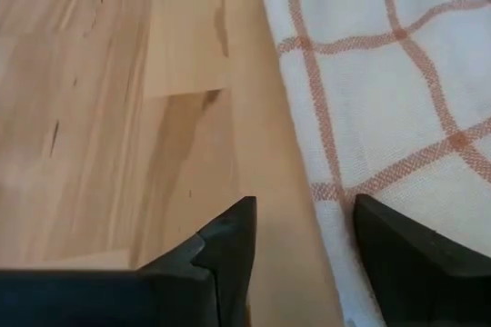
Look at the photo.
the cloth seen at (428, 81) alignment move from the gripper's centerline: right by 5.5 centimeters and up by 4.5 centimeters
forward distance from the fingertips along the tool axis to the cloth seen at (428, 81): 3.6 centimeters
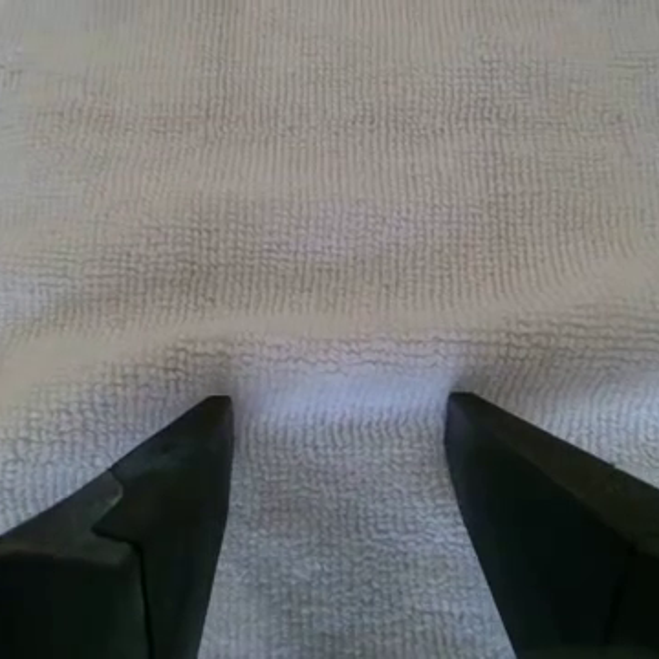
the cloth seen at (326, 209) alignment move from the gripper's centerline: left by 0.2 centimeters and up by 3.7 centimeters
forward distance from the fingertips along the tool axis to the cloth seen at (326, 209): 2.1 centimeters
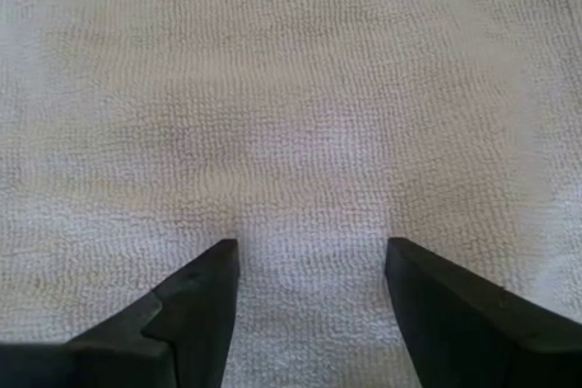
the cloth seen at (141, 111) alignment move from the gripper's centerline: left by 4.9 centimeters and up by 3.6 centimeters
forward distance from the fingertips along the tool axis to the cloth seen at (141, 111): 2.4 centimeters
